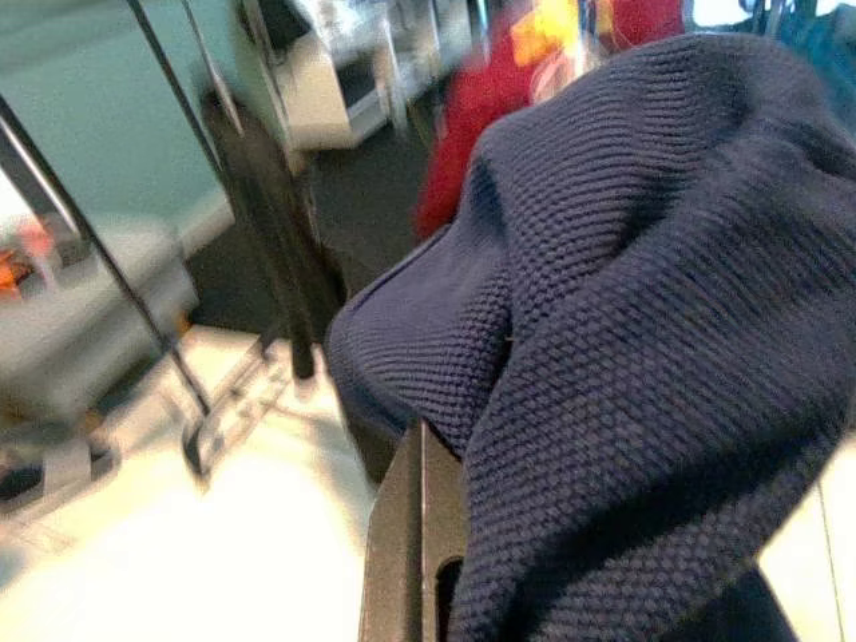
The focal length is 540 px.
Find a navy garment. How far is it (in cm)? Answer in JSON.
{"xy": [622, 333], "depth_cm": 6.2}
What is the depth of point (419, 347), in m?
0.09
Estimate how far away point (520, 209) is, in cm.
7.8
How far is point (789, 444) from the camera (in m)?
0.06
